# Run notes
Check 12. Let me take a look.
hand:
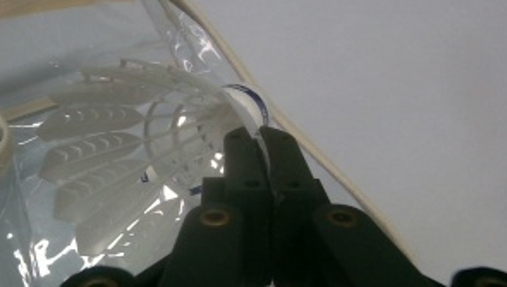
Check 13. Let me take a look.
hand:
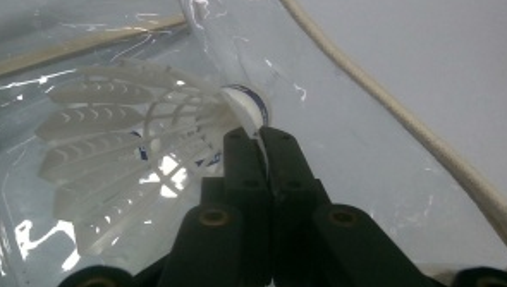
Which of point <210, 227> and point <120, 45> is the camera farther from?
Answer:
Point <120, 45>.
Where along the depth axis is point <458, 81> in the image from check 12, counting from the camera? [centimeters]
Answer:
About 48.6 cm.
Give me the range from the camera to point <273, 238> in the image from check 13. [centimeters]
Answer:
About 8.1 cm.
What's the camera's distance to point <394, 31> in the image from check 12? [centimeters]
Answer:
About 48.5 cm.
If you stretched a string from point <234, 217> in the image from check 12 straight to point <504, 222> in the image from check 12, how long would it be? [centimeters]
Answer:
About 45.5 cm.
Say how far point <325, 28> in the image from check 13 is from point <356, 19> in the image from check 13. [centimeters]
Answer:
About 4.0 cm.
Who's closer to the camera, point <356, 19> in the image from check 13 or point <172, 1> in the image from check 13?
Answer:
Point <172, 1> in the image from check 13.
